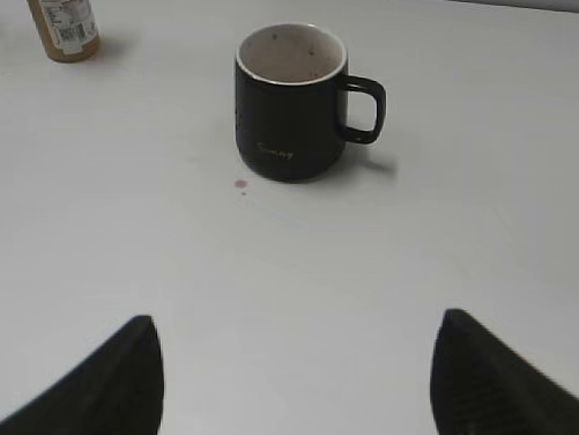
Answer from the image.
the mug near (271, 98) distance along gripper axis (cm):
29.2
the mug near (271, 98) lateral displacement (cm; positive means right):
-1.6
